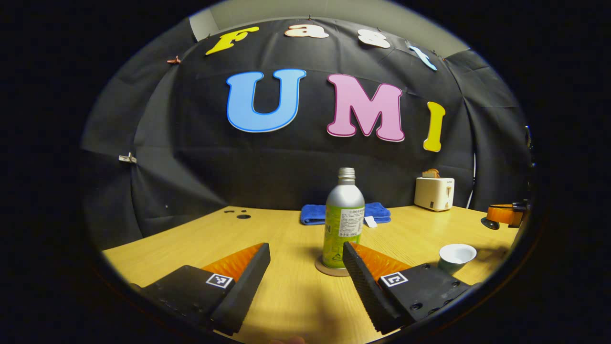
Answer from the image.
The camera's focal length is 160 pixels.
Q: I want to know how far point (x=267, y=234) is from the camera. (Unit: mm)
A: Approximately 373 mm.
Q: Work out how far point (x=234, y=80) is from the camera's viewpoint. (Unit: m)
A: Approximately 0.500 m.
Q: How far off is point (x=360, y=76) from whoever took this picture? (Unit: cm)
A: Approximately 51.7 cm.
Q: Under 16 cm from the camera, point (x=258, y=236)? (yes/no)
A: No.
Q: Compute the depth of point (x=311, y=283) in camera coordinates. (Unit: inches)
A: Approximately 7.1 in.
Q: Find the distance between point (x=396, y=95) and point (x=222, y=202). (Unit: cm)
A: Approximately 98.0 cm.
